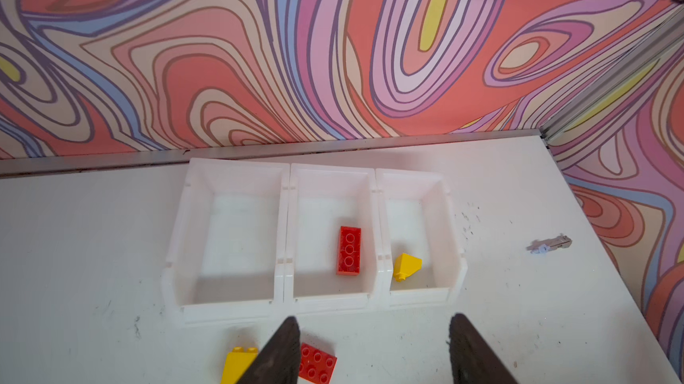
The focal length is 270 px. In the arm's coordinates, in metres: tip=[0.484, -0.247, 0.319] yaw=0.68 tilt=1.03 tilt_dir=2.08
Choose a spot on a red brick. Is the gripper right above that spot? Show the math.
Red brick: at (350, 250)
Where the gripper would land: (304, 347)
Offset right in the picture ≈ 0.050 m
Offset up in the picture ≈ 0.115 m
Picture right, in the arm's axes = (cos(yaw), sin(yaw)) = (cos(0.68), sin(0.68)) = (0.778, 0.629)
Picture up, in the arm's axes = (-sin(yaw), cos(yaw)) = (-0.629, 0.778)
Move = offset right × picture right + offset up × picture up = 0.050 × (0.778, 0.629) + 0.115 × (-0.629, 0.778) = (-0.033, 0.121) m
New position = tip + move = (0.484, -0.247) + (-0.033, 0.121) = (0.451, -0.126) m
Distance to move = √((-0.033)² + 0.121²) = 0.125 m
Lined up (within 0.02 m)? 0.125 ≥ 0.02, so no
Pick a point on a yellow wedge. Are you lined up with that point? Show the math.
Yellow wedge: at (407, 266)
Where the gripper would land: (304, 347)
Offset right in the picture ≈ 0.133 m
Offset up in the picture ≈ 0.096 m
Picture right, in the arm's axes = (cos(yaw), sin(yaw)) = (cos(0.68), sin(0.68)) = (0.778, 0.629)
Picture up, in the arm's axes = (-sin(yaw), cos(yaw)) = (-0.629, 0.778)
Move = offset right × picture right + offset up × picture up = 0.133 × (0.778, 0.629) + 0.096 × (-0.629, 0.778) = (0.043, 0.158) m
New position = tip + move = (0.484, -0.247) + (0.043, 0.158) = (0.527, -0.089) m
Distance to move = √(0.043² + 0.158²) = 0.164 m
Lined up (within 0.02 m)? 0.164 ≥ 0.02, so no
